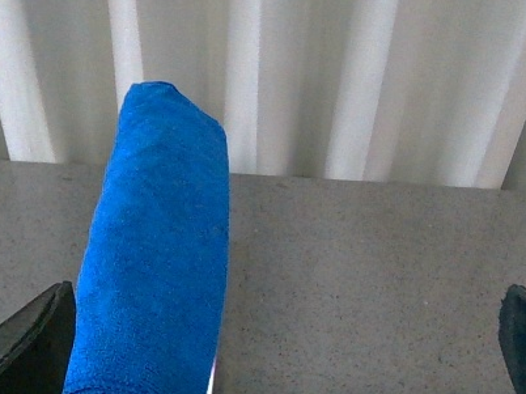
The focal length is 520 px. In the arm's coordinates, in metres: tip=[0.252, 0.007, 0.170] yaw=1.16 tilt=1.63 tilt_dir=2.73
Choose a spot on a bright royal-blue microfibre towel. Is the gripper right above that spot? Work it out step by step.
Bright royal-blue microfibre towel: pixel (152, 278)
Going straight down, the gripper lands: below the picture
Error right in the picture ≈ -0.053 m
Error up in the picture ≈ 0.169 m
Picture right, in the arm's axes = (cos(yaw), sin(yaw)) = (cos(1.16), sin(1.16)) = (0.399, 0.917)
Picture up, in the arm's axes = (-sin(yaw), cos(yaw)) = (-0.917, 0.399)
Move = error right · picture right + error up · picture up = -0.053 · (0.399, 0.917) + 0.169 · (-0.917, 0.399) = (-0.176, 0.019) m
Target = tip + move = (0.252, 0.007) + (-0.176, 0.019) = (0.076, 0.026) m
Length of the move = √((-0.176)² + 0.019²) = 0.177 m
Lined up (within 0.02 m)? 0.177 ≥ 0.02, so no
